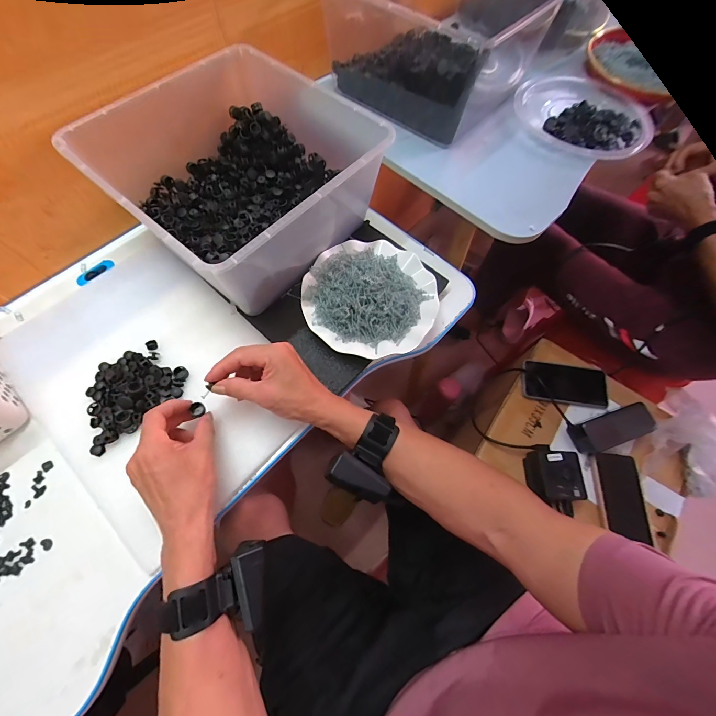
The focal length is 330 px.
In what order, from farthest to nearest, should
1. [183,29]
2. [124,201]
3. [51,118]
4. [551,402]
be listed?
1. [551,402]
2. [183,29]
3. [51,118]
4. [124,201]

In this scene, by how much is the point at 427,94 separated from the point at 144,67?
15.17 inches

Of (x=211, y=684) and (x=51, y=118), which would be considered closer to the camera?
(x=211, y=684)

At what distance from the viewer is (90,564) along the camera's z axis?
349 mm

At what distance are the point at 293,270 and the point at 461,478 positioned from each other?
327 mm

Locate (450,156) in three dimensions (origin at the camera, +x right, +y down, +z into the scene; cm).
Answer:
(16.3, -35.3, 57.5)

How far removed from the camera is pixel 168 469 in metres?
0.31

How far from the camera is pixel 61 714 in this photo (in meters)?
0.31

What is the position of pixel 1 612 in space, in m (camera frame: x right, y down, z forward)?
(-0.364, 0.260, 0.335)

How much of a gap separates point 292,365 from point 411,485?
0.19m

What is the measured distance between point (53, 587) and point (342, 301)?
44.0 centimetres

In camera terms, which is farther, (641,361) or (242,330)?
(641,361)

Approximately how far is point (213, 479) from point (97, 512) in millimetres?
150

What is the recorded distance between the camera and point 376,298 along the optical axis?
43.6 centimetres

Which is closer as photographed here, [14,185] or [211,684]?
[211,684]

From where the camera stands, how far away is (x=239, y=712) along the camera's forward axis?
26.5 centimetres

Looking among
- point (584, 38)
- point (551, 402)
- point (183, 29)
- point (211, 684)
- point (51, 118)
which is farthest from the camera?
point (584, 38)

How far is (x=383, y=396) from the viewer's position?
1202mm

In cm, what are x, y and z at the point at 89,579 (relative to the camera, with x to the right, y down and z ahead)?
(-28.3, 23.2, 34.5)

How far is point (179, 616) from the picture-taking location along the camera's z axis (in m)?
0.27

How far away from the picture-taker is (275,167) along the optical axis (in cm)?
53.8

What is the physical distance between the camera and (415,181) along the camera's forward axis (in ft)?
1.70

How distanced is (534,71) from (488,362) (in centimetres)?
74.7
